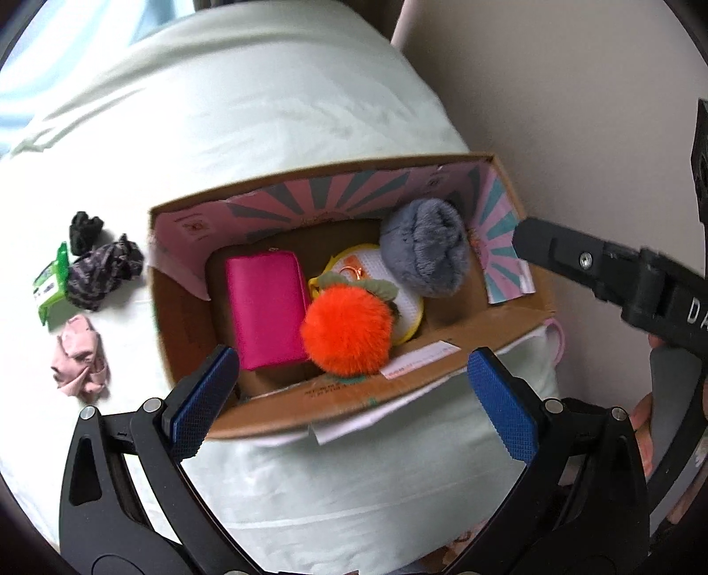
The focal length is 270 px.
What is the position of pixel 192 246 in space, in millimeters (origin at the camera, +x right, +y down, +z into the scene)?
(-152, -34, 226)

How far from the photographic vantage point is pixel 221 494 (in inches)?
8.44

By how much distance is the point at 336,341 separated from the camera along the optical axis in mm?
197

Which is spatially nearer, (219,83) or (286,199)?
(286,199)

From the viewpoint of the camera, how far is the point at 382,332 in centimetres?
20.4

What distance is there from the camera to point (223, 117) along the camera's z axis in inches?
12.45

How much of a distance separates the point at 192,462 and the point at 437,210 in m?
0.375

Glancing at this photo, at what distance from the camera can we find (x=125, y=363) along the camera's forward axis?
22.9 cm

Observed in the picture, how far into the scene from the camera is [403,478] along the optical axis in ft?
0.823

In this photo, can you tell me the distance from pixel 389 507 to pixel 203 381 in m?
0.301

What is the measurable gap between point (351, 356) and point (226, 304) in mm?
145

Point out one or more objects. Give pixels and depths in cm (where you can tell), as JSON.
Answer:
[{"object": "grey fluffy roll", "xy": [425, 254], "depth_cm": 22.7}, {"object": "orange pompom", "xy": [348, 332], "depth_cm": 19.7}, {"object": "open cardboard box", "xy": [413, 374]}, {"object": "pink cloth", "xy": [80, 358]}, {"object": "green packet", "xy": [51, 290]}, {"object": "dark patterned cloth", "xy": [104, 274]}]

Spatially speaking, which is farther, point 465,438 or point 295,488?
point 465,438

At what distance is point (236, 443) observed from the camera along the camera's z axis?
0.777 ft

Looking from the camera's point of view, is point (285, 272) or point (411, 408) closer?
point (285, 272)

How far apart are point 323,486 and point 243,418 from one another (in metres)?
0.149

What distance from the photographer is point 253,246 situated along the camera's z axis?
27.3cm

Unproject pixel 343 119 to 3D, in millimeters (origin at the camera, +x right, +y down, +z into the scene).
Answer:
(-14, -235, 346)
